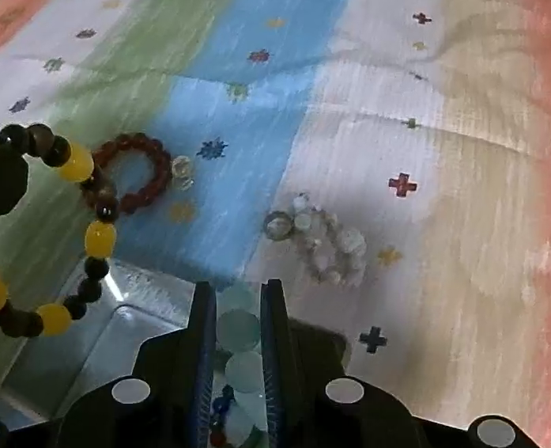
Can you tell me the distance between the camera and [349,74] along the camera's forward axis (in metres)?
0.397

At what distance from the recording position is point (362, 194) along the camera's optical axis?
0.334 meters

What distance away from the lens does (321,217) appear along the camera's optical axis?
0.326 meters

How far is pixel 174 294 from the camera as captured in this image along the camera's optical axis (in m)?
0.248

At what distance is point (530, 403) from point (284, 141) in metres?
0.252

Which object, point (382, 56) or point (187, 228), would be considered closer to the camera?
point (187, 228)

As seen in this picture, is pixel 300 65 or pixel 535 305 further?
pixel 300 65

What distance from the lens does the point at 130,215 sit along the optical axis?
1.083 ft

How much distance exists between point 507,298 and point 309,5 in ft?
1.132

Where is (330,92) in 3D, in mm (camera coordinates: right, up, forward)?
(46, 107, 388)

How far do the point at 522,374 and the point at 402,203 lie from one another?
0.468 ft

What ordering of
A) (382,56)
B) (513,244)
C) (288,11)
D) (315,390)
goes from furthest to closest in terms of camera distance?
(288,11) > (382,56) > (513,244) > (315,390)

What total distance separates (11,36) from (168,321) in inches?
15.58

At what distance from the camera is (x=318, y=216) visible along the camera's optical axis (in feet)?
1.074

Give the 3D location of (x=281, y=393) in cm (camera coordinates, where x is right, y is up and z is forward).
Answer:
(0.1, -3.0, 8.3)

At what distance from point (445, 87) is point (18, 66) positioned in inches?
16.09

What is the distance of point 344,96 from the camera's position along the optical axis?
38.4 cm

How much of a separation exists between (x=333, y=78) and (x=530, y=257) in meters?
0.214

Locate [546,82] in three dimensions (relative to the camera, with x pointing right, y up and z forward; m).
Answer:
(0.259, 0.127, 0.395)

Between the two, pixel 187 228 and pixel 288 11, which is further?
pixel 288 11

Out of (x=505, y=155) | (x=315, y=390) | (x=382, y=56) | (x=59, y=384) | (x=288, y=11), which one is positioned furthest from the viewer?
(x=288, y=11)

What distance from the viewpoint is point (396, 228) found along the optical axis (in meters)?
0.319

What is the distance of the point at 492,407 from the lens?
0.250 metres
